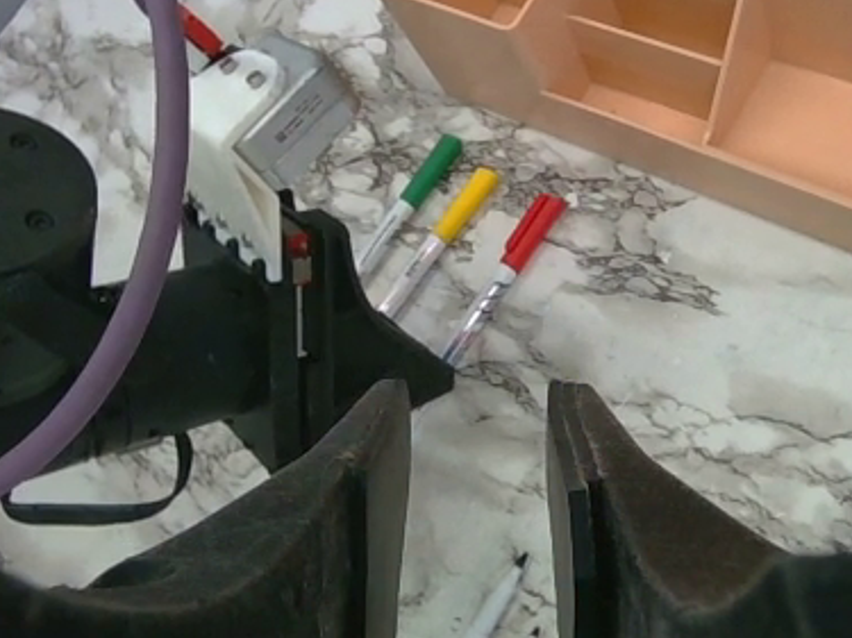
### What distance lies between the red-end pen at x=544, y=214 and the tips of the gripper?
(a) 279 mm
(b) 148 mm
a

